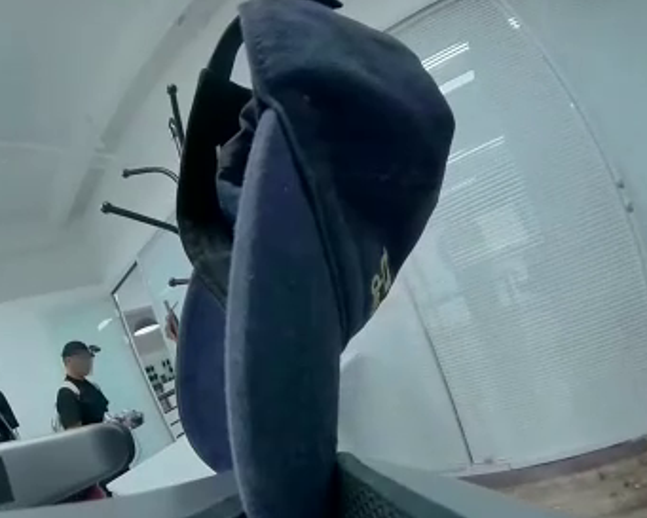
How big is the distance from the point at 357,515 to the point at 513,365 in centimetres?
142.5

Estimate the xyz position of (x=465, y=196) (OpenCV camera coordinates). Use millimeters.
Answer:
(616, -291, 1196)

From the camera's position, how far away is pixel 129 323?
9.607ft

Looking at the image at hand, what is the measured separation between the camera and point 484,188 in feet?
3.785

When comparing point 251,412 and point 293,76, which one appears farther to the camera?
point 293,76

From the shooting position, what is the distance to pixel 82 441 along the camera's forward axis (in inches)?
3.62

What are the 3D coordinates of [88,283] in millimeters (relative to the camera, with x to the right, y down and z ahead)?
(-2725, 169, 2814)

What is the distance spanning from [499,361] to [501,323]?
0.189 meters

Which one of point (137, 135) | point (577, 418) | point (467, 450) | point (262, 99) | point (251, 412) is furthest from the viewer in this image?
point (137, 135)

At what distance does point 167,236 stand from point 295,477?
2549 mm

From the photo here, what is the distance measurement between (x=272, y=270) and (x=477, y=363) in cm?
143.6

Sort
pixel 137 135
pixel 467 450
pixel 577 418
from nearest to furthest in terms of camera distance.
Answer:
pixel 577 418
pixel 467 450
pixel 137 135

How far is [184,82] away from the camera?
2022 millimetres

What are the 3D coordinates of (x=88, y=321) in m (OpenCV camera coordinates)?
(-2.642, 0.581, 2.651)

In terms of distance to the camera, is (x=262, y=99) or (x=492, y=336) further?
(x=492, y=336)

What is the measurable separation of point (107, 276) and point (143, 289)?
763 mm

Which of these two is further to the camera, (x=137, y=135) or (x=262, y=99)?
(x=137, y=135)

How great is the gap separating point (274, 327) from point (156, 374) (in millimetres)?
3568

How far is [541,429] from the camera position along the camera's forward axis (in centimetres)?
104.5

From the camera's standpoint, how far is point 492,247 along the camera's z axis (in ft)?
3.782

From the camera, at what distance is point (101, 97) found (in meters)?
1.896

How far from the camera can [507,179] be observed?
3.622 feet

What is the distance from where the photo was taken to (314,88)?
97mm
